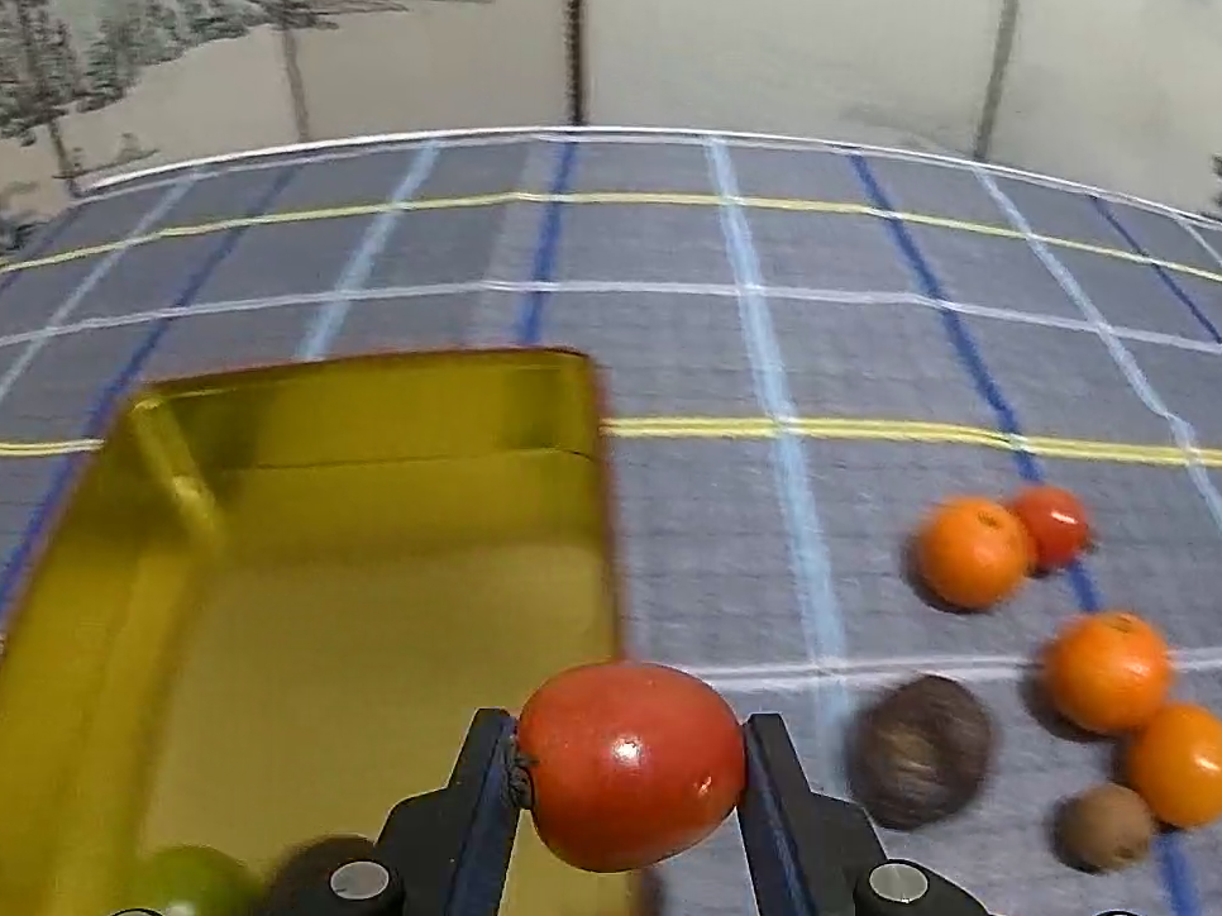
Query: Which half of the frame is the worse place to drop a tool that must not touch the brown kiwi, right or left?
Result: Right.
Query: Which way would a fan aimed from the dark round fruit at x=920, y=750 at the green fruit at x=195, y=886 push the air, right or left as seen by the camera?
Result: Left.
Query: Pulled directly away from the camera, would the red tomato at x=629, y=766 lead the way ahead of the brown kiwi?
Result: No.
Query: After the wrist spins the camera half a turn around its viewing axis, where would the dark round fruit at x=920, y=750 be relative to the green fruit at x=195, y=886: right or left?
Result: Left.
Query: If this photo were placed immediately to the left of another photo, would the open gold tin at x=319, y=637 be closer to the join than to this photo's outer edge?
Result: No.
